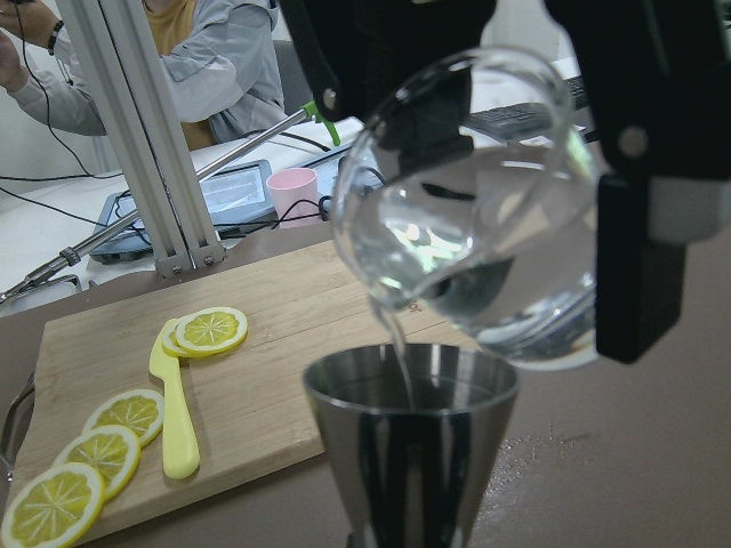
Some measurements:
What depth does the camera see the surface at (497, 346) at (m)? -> ~0.121 m.
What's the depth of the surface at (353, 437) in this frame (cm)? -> ~9.8 cm.
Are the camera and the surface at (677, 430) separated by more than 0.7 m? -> No.
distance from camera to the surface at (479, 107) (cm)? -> ~10.0 cm.
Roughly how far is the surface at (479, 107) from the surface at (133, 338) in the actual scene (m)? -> ~0.421 m.
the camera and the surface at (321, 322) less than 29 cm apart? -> No.
